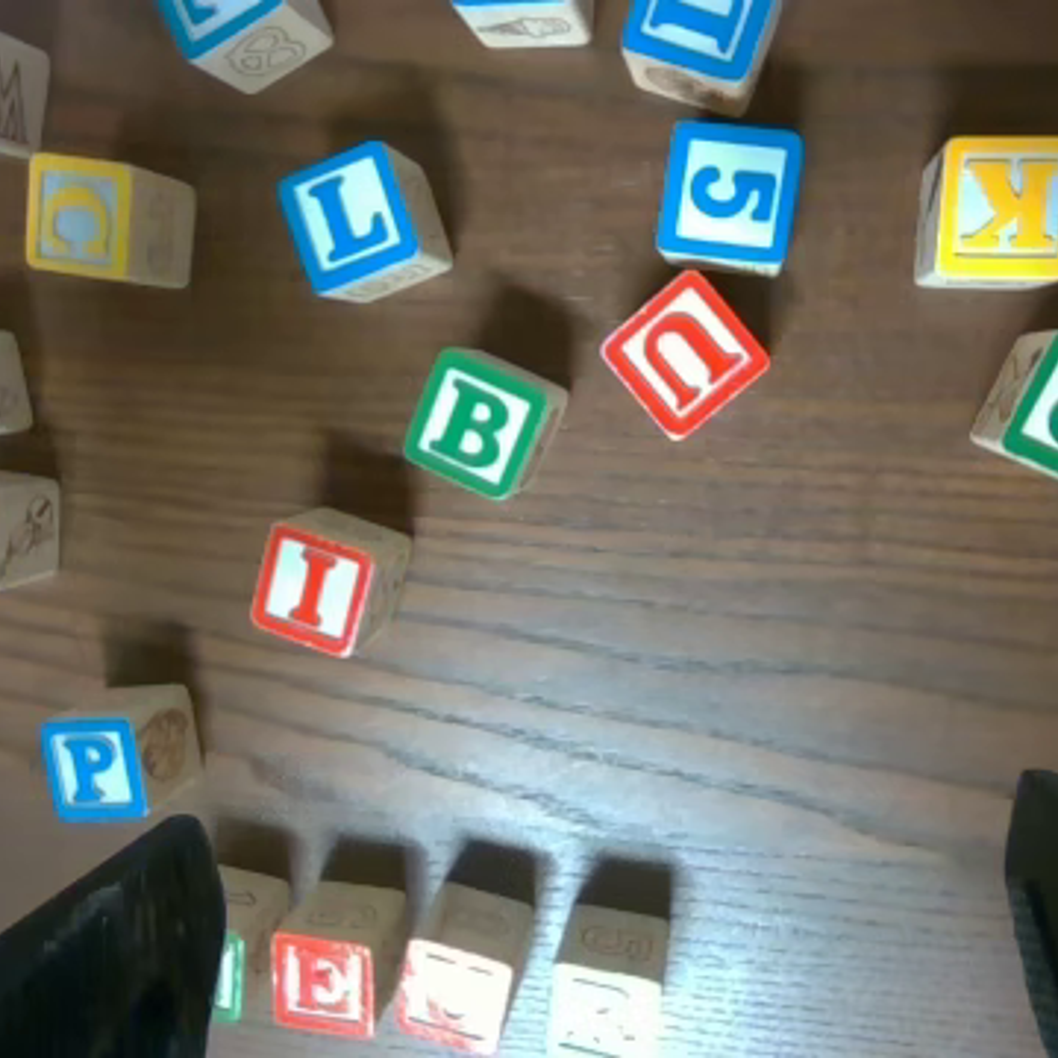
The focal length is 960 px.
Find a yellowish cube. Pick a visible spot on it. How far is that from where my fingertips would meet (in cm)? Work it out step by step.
Where the fingertips would meet: pixel (582, 874), depth ≈ 9.5 cm
Yellowish cube: pixel (107, 210), depth ≈ 24.6 cm
Forward = object depth − fingertip depth = 24.6 − 9.5 = 15.1 cm
Right of the fingertips ≈ -12.4 cm
Down from the fingertips ≈ -11.6 cm
Total distance = √(forward² + right² + down²) = √(15.1² + (-12.4)² + (-11.6)²) = 22.7 cm
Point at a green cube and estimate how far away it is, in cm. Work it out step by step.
Location: (492, 407)
Edges: (456, 484), (509, 366)
Span in the image = √((509 − 456)² + (484 − 366)²) = 129 px
True span ≈ 3.2 cm
Distance = focal length × true span ÷ span in the image = 960 × 3.2 ÷ 129 = 23.8 cm
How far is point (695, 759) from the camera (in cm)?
27.3
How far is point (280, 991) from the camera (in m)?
0.273
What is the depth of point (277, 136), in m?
0.266
